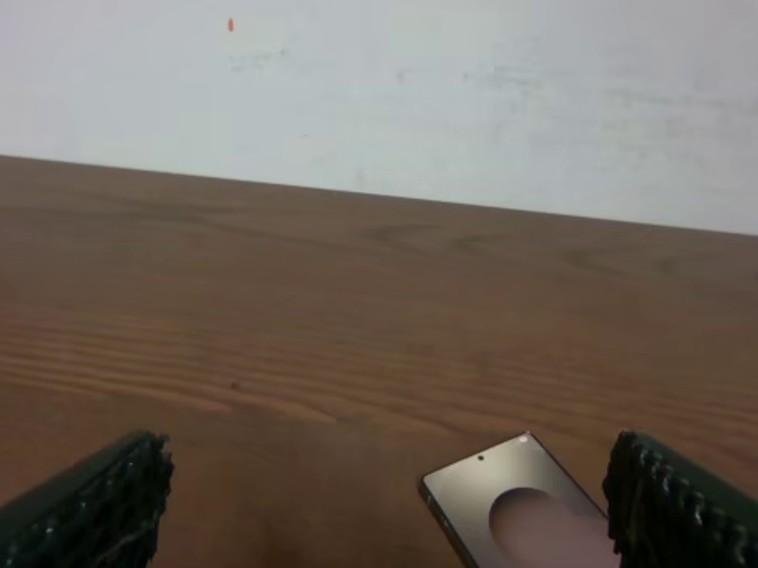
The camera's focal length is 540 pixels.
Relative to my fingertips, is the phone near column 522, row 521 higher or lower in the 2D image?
Lower.

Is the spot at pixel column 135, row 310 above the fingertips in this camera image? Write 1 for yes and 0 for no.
1.

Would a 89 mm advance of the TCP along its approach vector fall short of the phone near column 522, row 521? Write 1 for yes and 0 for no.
1

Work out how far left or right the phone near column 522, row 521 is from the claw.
Right 0.066 m.

